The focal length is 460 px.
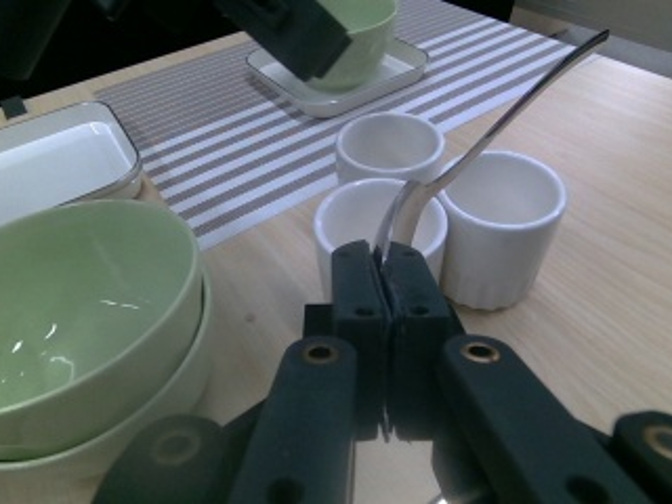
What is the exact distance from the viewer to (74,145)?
16.02 inches

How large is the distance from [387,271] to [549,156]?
12.32 inches

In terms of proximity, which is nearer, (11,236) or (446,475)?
(446,475)

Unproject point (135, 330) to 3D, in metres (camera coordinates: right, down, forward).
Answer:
(-0.106, 0.042, 0.241)

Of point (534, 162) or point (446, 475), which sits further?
point (534, 162)

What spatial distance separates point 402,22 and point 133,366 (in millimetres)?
541

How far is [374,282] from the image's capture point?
0.305 feet

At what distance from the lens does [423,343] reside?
0.078 meters

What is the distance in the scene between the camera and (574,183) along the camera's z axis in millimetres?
331

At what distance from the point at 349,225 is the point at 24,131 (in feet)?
1.126

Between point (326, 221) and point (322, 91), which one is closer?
point (326, 221)

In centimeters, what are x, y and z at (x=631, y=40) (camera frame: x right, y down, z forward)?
(101.2, -72.4, 155.7)

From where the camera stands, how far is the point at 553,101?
410mm

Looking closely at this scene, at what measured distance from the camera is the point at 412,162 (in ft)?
0.956

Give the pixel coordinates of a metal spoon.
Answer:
(519,106)

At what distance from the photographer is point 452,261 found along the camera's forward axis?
238mm

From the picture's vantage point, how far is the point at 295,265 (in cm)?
29.2
